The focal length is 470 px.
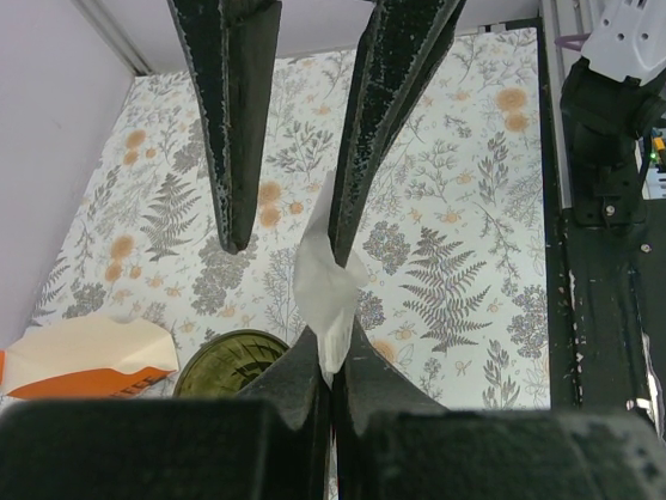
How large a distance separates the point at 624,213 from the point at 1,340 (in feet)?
2.684

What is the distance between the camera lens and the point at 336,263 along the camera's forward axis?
118 millimetres

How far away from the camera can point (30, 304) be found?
27.56 inches

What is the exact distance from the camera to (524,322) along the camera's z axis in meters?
0.493

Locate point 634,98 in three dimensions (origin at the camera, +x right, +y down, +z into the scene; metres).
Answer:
(0.274, -0.138, 0.421)

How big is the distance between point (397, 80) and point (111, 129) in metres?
0.875

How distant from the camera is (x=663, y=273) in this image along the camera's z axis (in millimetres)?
470

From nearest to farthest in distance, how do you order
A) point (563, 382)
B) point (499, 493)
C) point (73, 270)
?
point (499, 493), point (563, 382), point (73, 270)

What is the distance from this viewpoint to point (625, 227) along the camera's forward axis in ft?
1.638

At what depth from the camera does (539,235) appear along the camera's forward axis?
53.1 cm

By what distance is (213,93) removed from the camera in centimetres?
9.8

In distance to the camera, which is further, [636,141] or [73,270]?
[73,270]

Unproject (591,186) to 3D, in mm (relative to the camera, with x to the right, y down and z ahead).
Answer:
(293, -73, 526)

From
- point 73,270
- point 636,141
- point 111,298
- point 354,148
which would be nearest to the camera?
point 354,148

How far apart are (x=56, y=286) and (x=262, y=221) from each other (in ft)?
1.106

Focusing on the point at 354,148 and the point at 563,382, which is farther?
the point at 563,382

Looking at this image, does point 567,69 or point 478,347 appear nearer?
point 478,347

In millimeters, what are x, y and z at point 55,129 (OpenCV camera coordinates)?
(-444, -192, 752)

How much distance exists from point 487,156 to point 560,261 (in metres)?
0.164

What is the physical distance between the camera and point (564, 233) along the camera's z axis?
1.710ft

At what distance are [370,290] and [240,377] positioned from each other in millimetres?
228

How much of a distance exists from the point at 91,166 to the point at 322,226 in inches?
32.15

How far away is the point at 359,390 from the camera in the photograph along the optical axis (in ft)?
0.274
